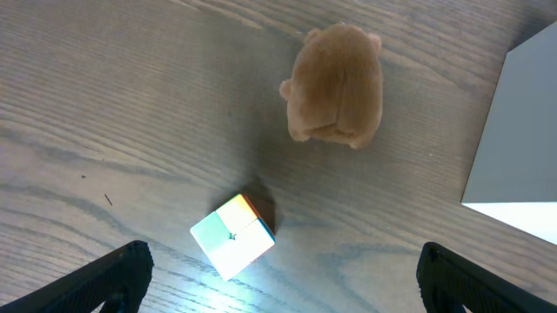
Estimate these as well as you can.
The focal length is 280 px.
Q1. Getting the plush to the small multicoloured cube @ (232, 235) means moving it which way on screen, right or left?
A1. left

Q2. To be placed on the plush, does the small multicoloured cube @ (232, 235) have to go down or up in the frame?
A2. up

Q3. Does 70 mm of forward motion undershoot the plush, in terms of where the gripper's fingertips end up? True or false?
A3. True.

